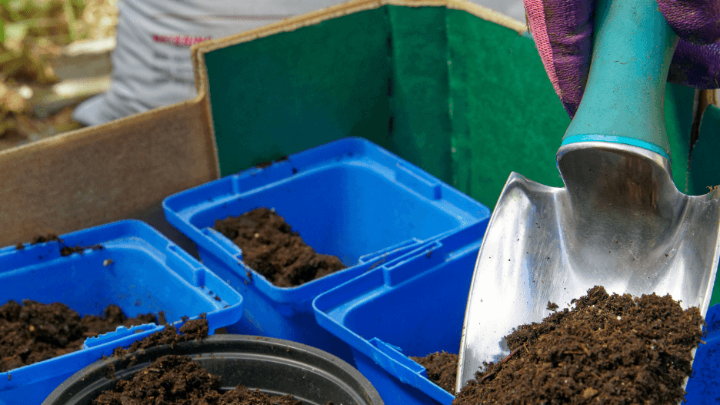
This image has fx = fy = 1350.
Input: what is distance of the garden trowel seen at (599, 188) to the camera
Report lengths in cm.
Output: Around 45.4 centimetres.
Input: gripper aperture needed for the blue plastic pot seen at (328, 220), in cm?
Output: 10.1 centimetres wide.
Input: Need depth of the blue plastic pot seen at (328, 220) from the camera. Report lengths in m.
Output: Roughly 0.680 metres.
